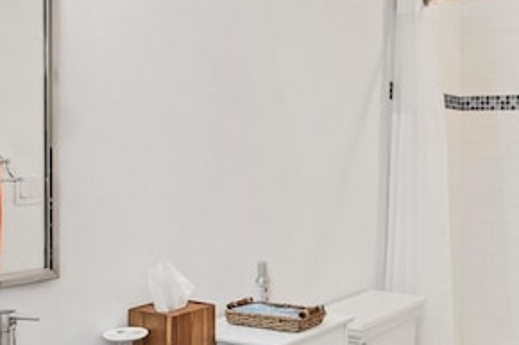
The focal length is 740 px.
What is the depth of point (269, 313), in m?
2.05
